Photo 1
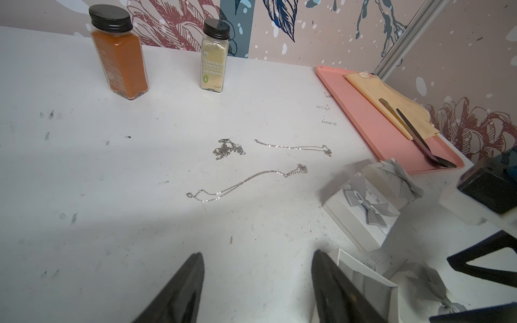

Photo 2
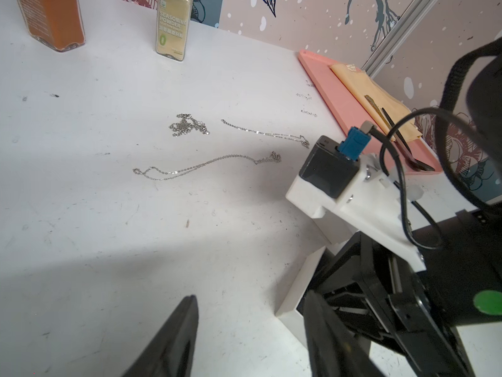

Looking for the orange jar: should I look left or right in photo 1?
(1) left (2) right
1
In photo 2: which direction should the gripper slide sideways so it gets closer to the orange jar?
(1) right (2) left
2
